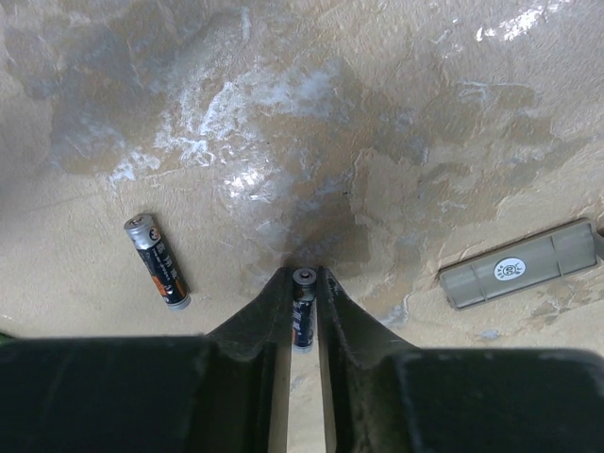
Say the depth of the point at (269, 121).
Around 0.116 meters.
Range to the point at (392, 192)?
0.128 meters from the camera.
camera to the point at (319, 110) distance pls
Depth: 0.114 meters.
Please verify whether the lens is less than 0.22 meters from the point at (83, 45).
yes
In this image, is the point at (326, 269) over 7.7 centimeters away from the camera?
yes
